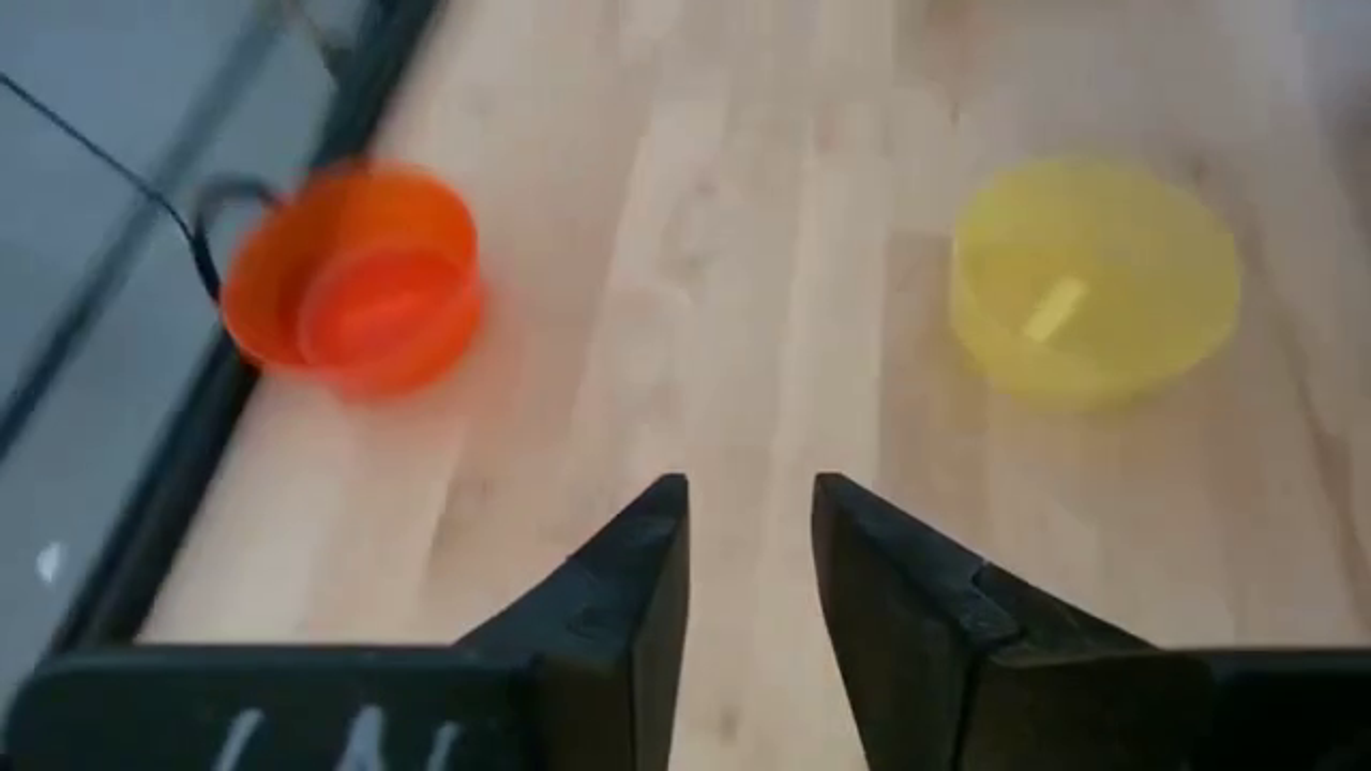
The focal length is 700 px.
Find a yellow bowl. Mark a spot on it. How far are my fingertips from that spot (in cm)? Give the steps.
Where the fingertips would meet: pixel (754, 515), depth ~ 11.0 cm
Yellow bowl: pixel (1097, 285), depth ~ 33.4 cm
Ahead = object depth - fingertip depth = 33.4 - 11.0 = 22.4 cm
Right of the fingertips ~ 18.7 cm
Down from the fingertips ~ -7.1 cm
Total distance = sqrt(ahead**2 + right**2 + down**2) = sqrt(22.4**2 + 18.7**2 + (-7.1)**2) = 30.0 cm
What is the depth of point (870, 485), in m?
0.30
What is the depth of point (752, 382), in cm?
32.4
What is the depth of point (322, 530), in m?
0.30
